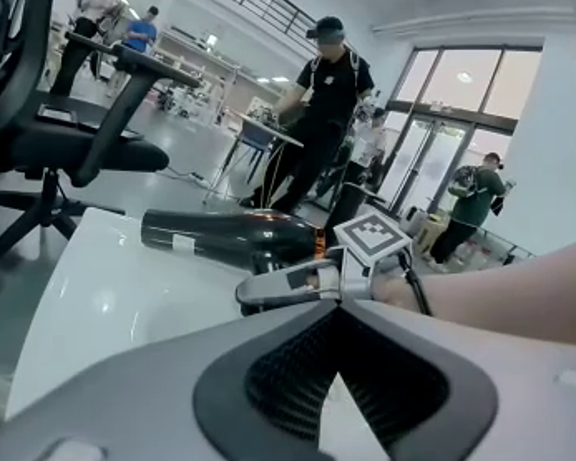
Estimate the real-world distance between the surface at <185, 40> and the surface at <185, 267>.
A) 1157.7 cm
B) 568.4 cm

B

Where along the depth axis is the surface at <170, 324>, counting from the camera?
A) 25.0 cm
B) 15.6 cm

A

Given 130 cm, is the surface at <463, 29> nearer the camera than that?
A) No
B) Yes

A

